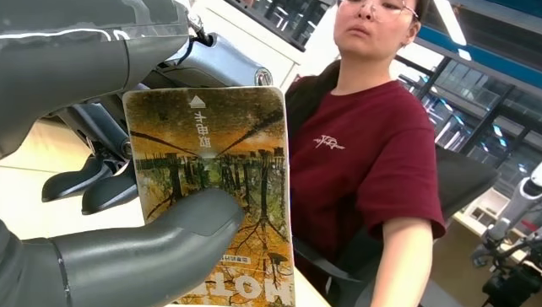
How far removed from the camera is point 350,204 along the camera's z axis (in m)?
0.713

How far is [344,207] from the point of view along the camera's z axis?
71.4 centimetres

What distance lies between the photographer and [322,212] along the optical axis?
0.726m

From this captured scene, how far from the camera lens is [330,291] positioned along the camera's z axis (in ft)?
2.411
